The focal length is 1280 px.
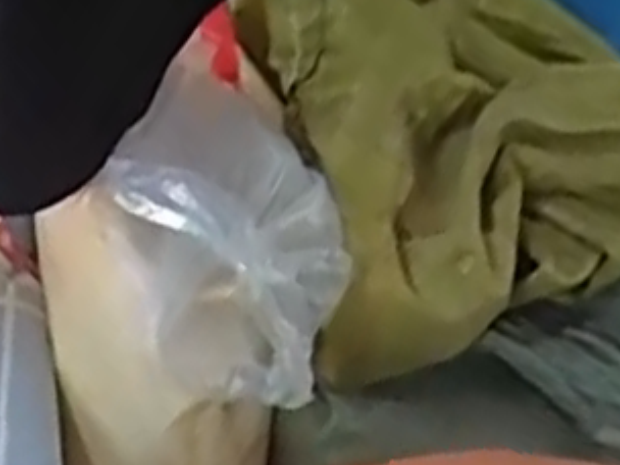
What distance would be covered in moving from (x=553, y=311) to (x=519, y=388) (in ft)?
0.169

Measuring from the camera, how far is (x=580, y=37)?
0.694 m

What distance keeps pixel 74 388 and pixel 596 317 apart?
0.253 m

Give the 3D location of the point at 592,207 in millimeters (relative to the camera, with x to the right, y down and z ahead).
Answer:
(136, -12, 636)

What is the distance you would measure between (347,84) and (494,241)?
96 mm

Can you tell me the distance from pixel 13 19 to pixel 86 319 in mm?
166

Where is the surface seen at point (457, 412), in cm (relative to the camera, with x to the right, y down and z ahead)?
(6.8, 8.3, 59.7)

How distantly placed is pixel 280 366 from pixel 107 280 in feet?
0.314

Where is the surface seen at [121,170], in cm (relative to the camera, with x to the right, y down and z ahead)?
(-7.1, -2.3, 47.6)

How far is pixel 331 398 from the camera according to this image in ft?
1.931

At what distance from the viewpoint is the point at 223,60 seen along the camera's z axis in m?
0.594

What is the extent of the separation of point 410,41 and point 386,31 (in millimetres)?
20

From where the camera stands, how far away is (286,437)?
59.3cm

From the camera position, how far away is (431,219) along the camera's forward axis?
0.552m

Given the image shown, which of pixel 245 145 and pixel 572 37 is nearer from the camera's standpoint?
pixel 245 145

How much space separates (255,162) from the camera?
1.673 feet

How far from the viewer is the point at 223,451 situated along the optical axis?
0.598m

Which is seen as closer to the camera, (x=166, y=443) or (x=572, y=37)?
(x=166, y=443)

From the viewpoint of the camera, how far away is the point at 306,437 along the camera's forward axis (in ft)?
1.930

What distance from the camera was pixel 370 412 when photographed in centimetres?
59.5
